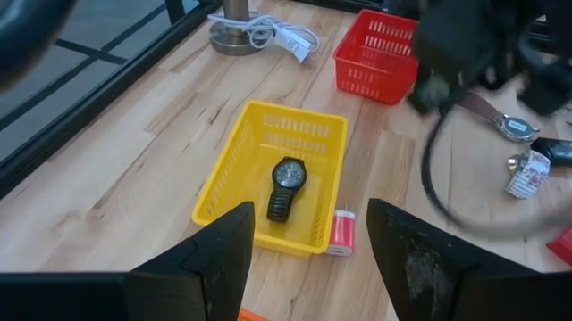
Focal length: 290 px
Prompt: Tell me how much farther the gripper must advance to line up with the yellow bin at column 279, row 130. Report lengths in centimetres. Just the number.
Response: 23.1

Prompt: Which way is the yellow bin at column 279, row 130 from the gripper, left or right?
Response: left

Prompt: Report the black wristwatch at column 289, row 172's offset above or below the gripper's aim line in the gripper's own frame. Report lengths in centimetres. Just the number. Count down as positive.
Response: 5.9

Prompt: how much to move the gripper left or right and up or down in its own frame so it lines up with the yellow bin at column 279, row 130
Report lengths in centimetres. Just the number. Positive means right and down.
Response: -2.1, 2.3

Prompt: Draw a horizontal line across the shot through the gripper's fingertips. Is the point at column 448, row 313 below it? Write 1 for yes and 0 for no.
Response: 1

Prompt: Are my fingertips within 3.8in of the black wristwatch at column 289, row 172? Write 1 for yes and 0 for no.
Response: 0

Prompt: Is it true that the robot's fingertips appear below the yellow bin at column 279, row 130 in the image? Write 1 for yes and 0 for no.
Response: 1

